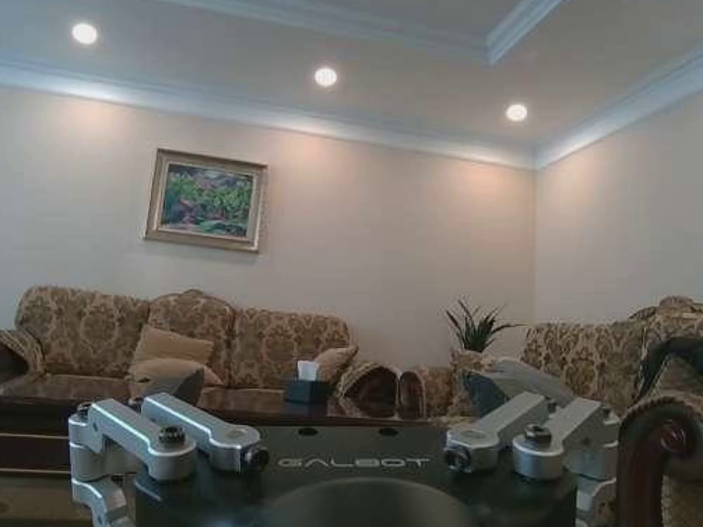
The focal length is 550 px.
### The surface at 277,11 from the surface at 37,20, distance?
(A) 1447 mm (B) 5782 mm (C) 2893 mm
A

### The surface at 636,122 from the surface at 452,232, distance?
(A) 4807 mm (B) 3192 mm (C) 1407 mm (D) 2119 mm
C

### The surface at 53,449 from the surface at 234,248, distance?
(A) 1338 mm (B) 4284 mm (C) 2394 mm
C

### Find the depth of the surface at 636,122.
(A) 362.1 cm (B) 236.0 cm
A

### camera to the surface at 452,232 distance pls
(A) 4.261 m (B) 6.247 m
A

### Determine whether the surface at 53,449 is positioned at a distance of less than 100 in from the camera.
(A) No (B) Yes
B

